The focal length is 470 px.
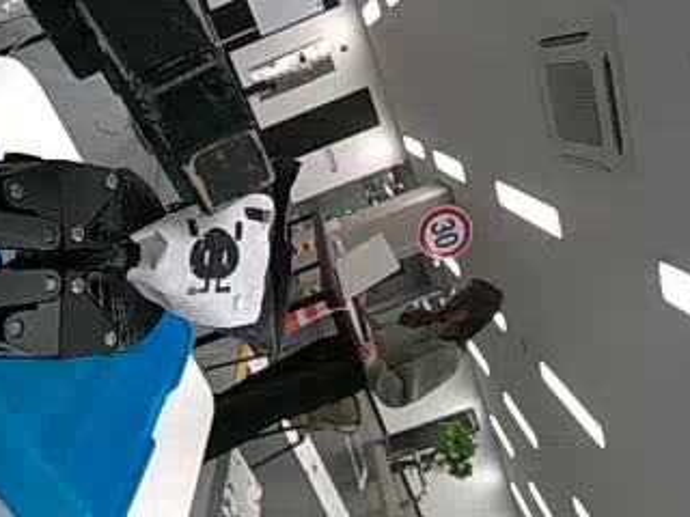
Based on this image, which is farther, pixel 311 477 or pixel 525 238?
pixel 525 238

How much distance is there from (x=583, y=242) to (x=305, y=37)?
4.71 meters

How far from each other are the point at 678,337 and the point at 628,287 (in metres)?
0.42

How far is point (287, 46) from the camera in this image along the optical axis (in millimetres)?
6434

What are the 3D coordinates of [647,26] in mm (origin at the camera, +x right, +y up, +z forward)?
(1419, 1093, 2275)

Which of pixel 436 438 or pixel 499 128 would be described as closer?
pixel 499 128

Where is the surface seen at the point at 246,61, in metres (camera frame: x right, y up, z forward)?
(-1.373, 2.755, 6.414)

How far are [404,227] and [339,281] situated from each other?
15.860 feet

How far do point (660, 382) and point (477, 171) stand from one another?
8.507 feet

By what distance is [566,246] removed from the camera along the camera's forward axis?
387.1cm

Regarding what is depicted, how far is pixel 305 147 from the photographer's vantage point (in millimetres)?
7006

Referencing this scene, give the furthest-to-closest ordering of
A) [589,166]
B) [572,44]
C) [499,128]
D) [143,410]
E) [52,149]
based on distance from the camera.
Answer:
[499,128], [589,166], [572,44], [52,149], [143,410]

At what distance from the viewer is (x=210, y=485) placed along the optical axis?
2227mm

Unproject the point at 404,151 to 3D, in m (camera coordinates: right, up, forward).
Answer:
(0.896, 1.645, 7.262)

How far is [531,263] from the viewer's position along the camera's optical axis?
15.344 ft

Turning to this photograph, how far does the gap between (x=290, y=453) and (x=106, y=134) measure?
2.72 meters

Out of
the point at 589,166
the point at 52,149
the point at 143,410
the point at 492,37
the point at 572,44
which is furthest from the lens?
the point at 492,37

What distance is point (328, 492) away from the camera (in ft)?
14.17

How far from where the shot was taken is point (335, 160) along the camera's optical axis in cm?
714.4

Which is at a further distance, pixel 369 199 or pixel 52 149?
pixel 369 199

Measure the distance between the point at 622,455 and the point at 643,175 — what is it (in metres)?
2.85

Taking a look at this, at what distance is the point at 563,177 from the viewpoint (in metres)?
3.53

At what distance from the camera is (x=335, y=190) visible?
7.31 metres
